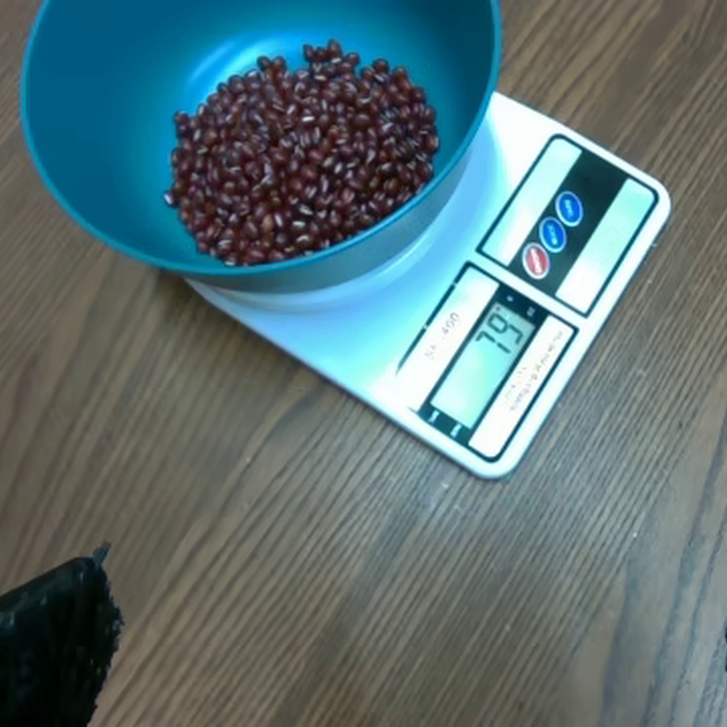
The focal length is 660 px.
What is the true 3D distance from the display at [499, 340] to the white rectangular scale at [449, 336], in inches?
Roughly 0.8 inches.
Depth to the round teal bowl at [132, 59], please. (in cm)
Depth: 26.7 centimeters.
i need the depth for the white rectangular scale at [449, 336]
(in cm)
Close to 27.6 centimeters.
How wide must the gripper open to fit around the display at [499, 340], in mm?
I'd say 20 millimeters.
